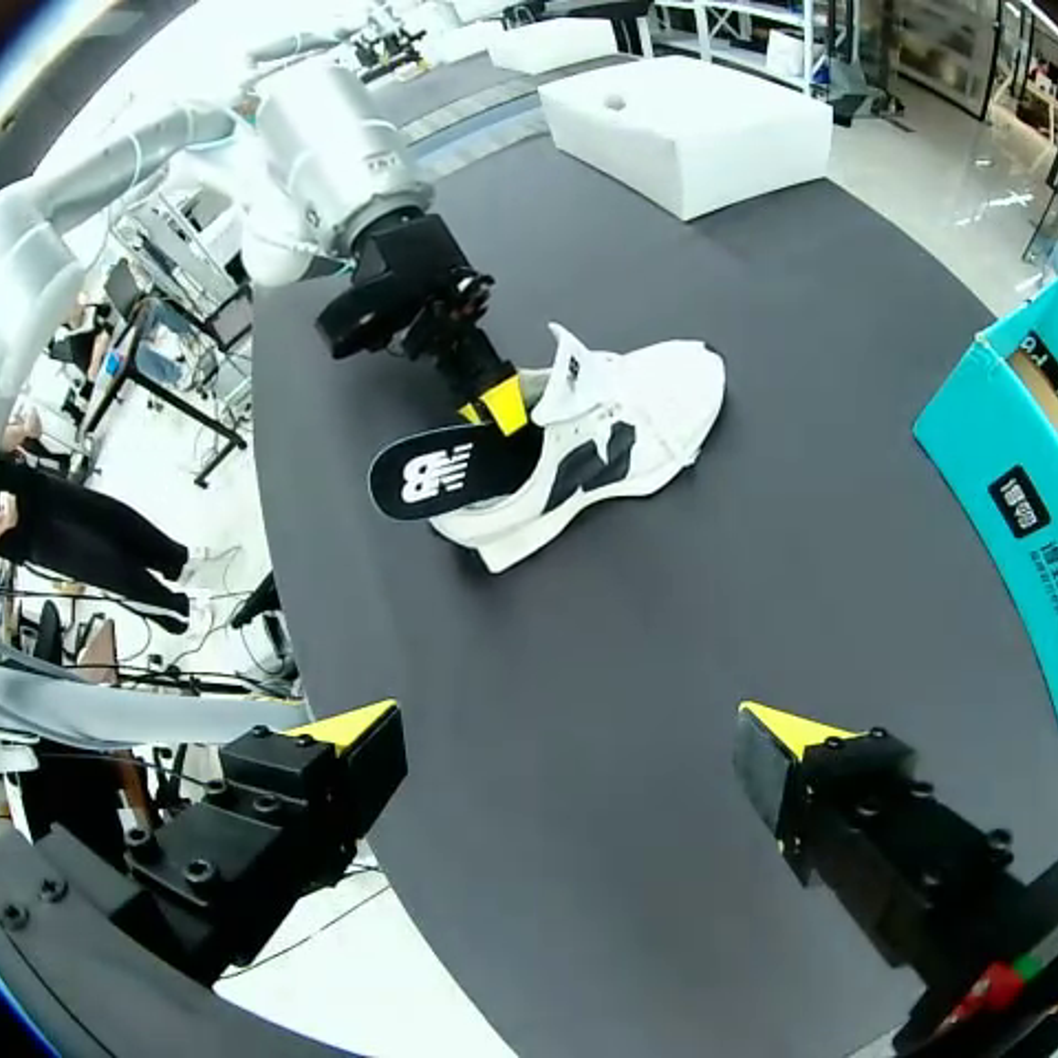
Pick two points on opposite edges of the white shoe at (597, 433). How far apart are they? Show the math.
Real span ≈ 22.3 cm
Edge pixels: (522, 559), (650, 347)
Span in the image = √((650 − 522)² + (559 − 347)²) = 248 px
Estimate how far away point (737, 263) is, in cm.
46.1
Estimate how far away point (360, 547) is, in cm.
46.2
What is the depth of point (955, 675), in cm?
29.7
